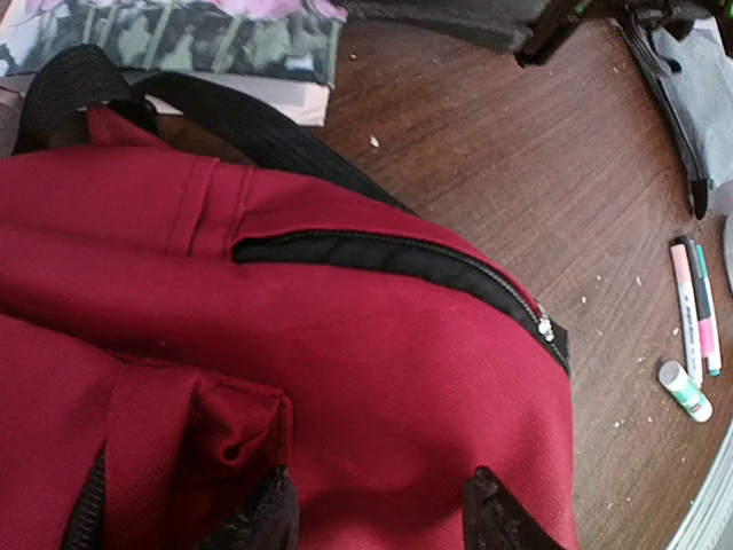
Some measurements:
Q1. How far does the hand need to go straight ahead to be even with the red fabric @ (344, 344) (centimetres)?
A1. 1.3 cm

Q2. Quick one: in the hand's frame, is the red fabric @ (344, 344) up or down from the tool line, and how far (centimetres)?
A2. Up by 3.8 cm

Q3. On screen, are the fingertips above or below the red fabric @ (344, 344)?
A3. Below

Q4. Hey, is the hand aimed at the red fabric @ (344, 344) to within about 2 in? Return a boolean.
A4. True

